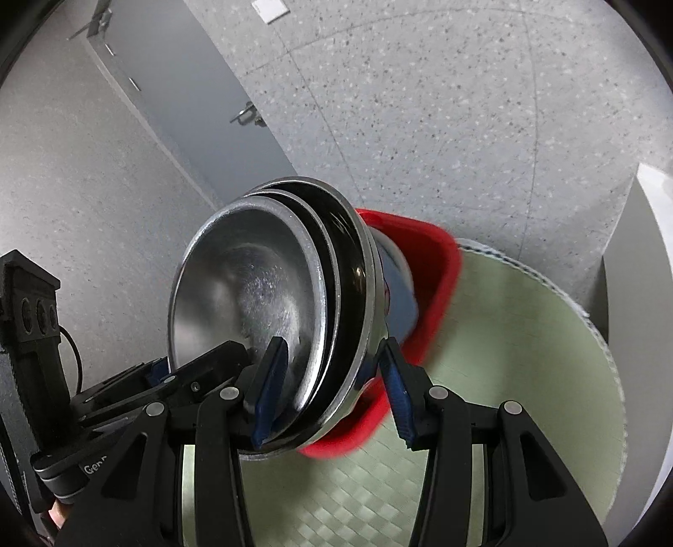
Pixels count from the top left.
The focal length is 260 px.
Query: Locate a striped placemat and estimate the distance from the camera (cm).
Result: I don't see a striped placemat.
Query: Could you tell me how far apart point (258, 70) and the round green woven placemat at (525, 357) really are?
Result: About 90.1 centimetres.
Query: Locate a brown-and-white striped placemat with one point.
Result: This photo doesn't show any brown-and-white striped placemat.
